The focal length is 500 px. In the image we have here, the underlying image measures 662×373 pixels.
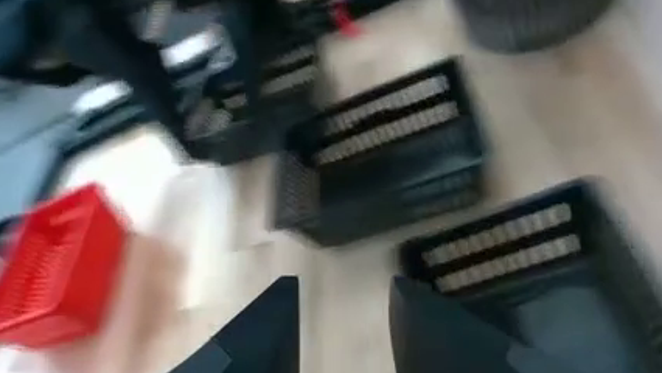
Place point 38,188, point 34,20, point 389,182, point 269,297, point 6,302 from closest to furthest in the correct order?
point 269,297 < point 34,20 < point 389,182 < point 6,302 < point 38,188

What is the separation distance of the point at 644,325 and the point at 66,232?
519mm

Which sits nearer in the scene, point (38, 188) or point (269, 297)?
point (269, 297)

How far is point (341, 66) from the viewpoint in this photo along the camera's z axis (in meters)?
0.534

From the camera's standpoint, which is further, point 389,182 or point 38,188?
point 38,188

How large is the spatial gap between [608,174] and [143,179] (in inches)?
18.35

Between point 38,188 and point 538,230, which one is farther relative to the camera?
point 38,188

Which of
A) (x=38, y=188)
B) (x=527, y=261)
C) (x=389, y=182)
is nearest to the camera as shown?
(x=527, y=261)

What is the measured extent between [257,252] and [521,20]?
27.7 centimetres

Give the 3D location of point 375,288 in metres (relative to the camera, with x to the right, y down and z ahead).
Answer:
(0.029, 0.069, 0.341)

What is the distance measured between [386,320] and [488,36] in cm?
25.3

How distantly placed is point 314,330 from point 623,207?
8.05 inches

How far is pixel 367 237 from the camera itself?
0.368 meters

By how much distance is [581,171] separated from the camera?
33.0cm

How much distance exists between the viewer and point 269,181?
0.469m

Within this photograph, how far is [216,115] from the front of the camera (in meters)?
0.549

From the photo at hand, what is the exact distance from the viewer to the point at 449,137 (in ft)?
1.306

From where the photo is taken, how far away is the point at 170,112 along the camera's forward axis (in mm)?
243

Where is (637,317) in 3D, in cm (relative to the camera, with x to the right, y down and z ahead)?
(14.7, 6.3, 24.7)

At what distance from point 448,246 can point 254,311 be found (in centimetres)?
21.9

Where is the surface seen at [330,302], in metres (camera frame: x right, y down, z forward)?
(-0.001, 0.081, 0.350)

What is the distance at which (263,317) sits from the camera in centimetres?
8.2

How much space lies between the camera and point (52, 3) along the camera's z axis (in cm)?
21.9
